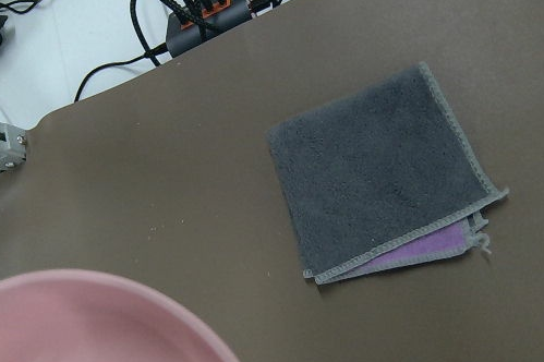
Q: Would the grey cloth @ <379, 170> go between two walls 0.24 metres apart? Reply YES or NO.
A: YES
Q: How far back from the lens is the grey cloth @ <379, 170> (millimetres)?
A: 344
